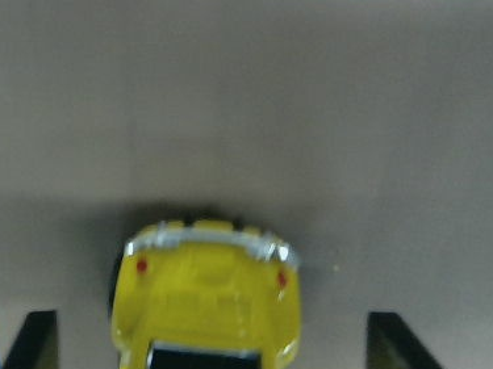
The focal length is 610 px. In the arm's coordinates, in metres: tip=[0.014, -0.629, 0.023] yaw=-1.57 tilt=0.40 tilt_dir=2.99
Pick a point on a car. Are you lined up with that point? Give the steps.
Car: pixel (205, 289)
Spot straight below the gripper: (208, 335)
Gap right in the image ≈ -0.001 m
Gap up in the image ≈ 0.019 m
Image right, in the arm's axes = (cos(yaw), sin(yaw)) = (cos(-1.57), sin(-1.57)) = (0.001, -1.000)
Image up, in the arm's axes = (-sin(yaw), cos(yaw)) = (1.000, 0.001)
Move = gap right × image right + gap up × image up = -0.001 × (0.001, -1.000) + 0.019 × (1.000, 0.001) = (0.019, 0.001) m
New position = tip + move = (0.014, -0.629) + (0.019, 0.001) = (0.033, -0.628) m
Length of the move = √(0.019² + 0.001²) = 0.019 m
Lined up (within 0.02 m)? 0.019 < 0.02, so yes
